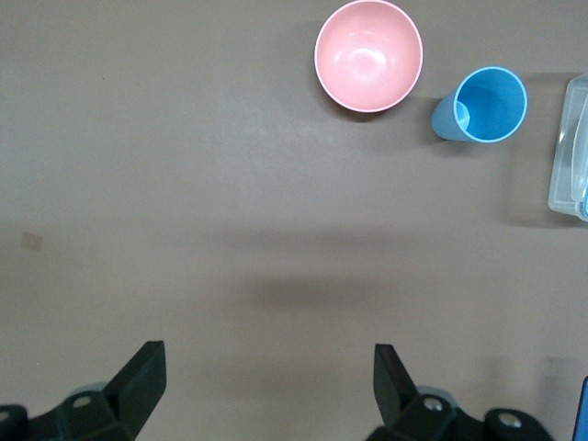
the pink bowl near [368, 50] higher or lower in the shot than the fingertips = Higher.
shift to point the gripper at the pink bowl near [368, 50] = Right: 11.0 centimeters / up: 25.0 centimeters.
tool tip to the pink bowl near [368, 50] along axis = 33.7 centimeters.
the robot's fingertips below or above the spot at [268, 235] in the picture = Below.
